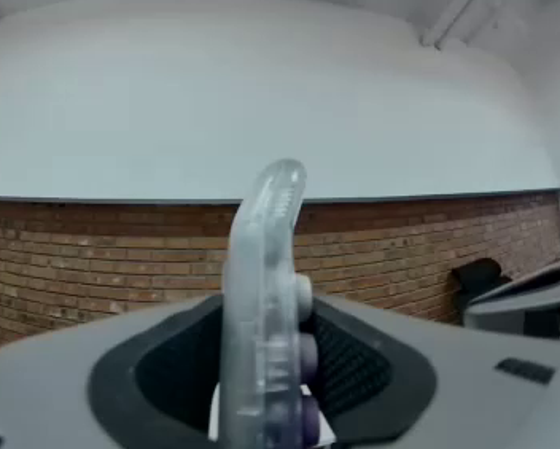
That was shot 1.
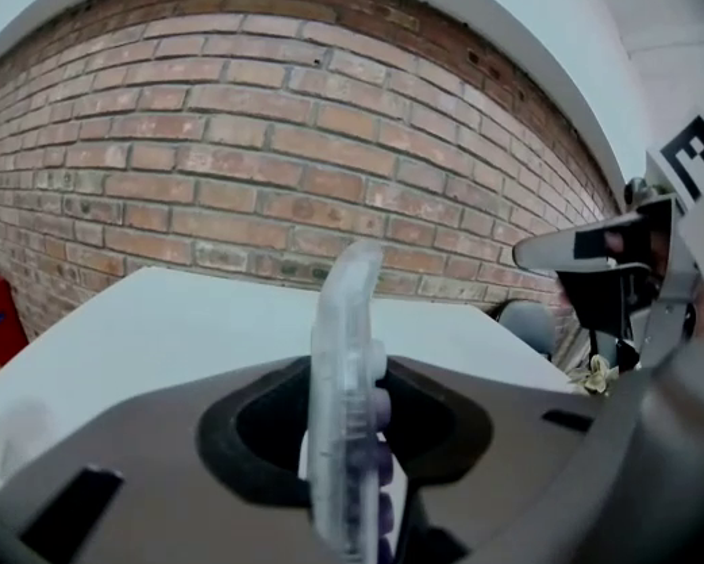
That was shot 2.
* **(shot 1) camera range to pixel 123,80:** 94.7 cm.
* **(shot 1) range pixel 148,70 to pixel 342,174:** 115.3 cm.
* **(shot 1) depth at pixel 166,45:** 104.1 cm.
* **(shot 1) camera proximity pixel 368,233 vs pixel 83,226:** Pixel 83,226.
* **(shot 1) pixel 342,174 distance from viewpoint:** 111.4 cm.
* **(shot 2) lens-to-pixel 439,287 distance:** 48.3 cm.
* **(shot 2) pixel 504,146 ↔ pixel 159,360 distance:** 76.3 cm.
